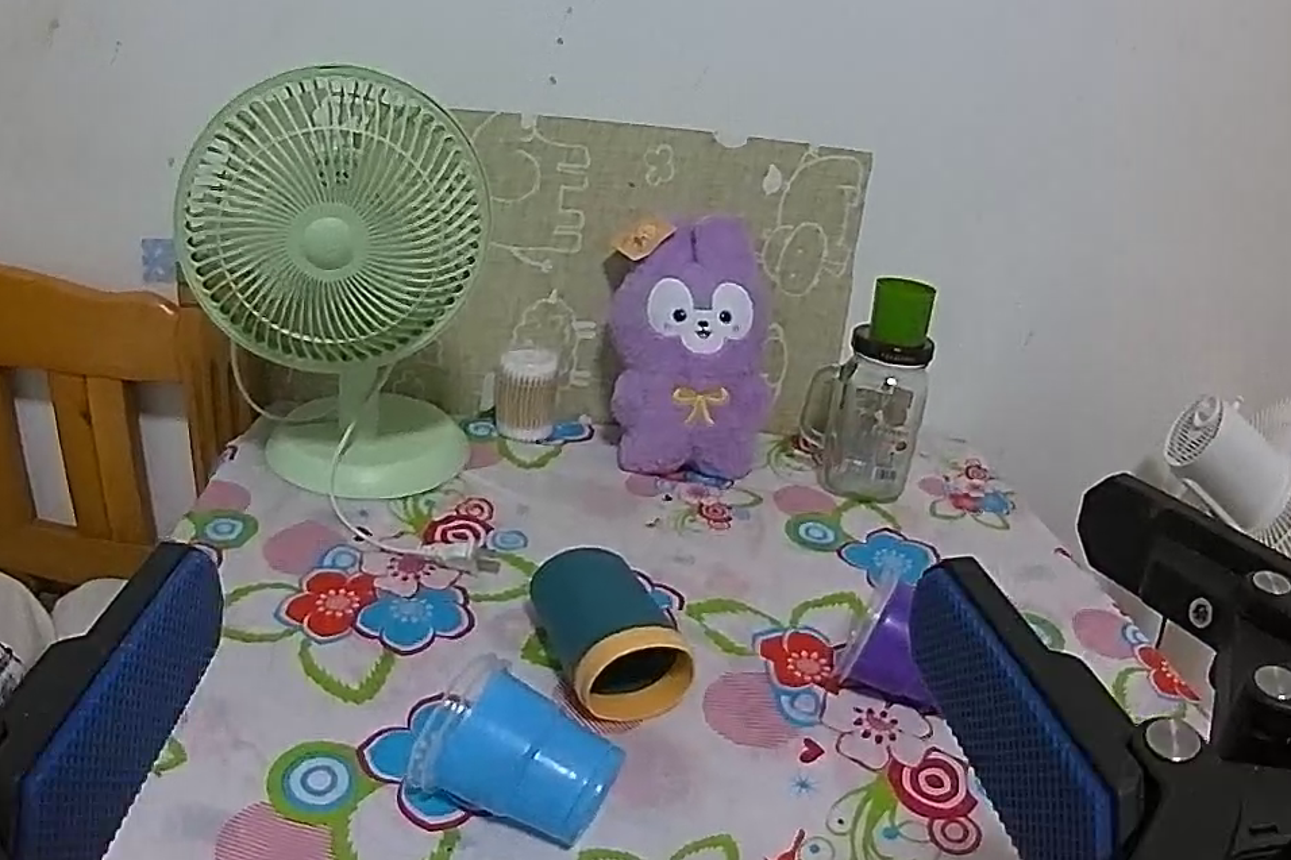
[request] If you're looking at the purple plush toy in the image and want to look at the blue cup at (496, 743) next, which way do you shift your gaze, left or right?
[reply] left
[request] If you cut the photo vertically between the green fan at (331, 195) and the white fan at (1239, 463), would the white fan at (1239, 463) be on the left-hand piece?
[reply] no
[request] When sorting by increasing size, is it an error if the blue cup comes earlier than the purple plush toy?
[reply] no
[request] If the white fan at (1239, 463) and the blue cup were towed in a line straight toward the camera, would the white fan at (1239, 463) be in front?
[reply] no
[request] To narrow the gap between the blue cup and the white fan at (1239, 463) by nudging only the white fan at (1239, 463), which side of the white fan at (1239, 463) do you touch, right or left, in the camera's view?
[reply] right
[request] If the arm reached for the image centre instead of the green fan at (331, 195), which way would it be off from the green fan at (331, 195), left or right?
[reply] right
